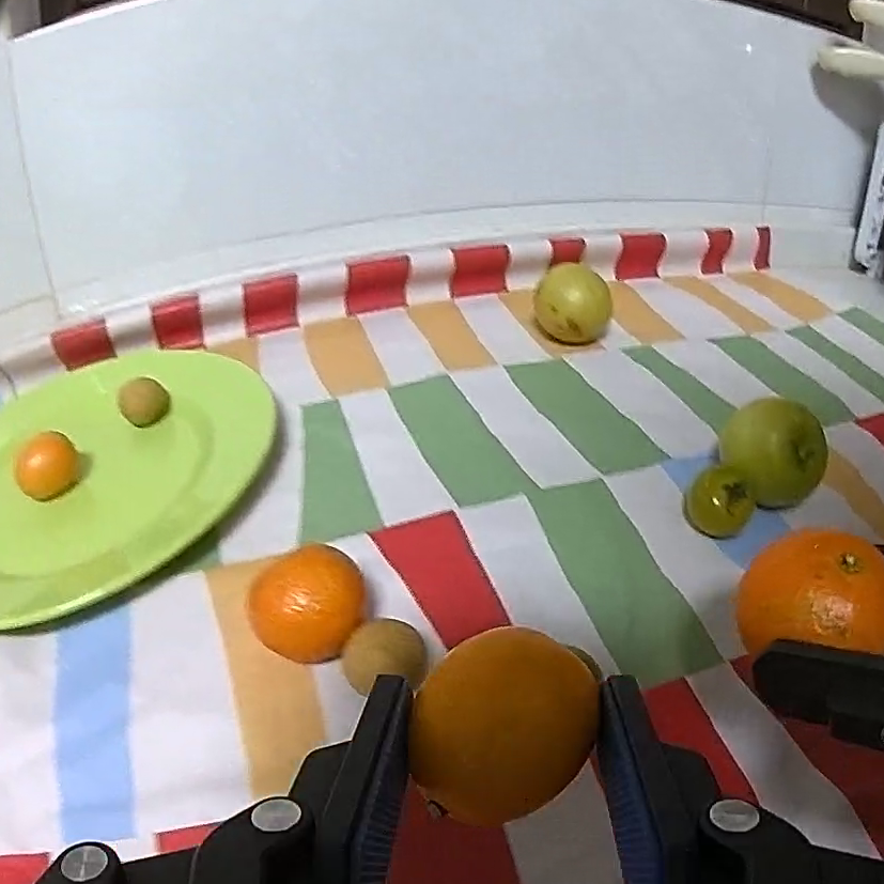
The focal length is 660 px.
Query: Swiping on a touchscreen showing this image from the green apple at 773,450 straight over to the white splashback at 404,122, would the swipe go left or right?
A. right
B. left
Result: B. left
Query: Counting the yellow-green fruit at 572,304 and the green persimmon at 719,501, how many lie further left in the image than the green persimmon at 719,501: one or none?
A. none
B. one
Result: B. one
Query: Turn the image a quarter turn counterclockwise. Which of the white splashback at 404,122 or the green apple at 773,450 would then be further left?
A. the white splashback
B. the green apple
Result: A. the white splashback
Query: As the camera sees it, on which side, right or left, is the tan round fruit at 383,653 free to be touched without a sideways swipe also catching the small brown-green fruit at 142,402?
A. right
B. left
Result: A. right
Query: Which way, right or left in the image, would the white splashback at 404,122 be shoved if the yellow-green fruit at 572,304 were pushed straight into it?
A. left
B. right
Result: A. left
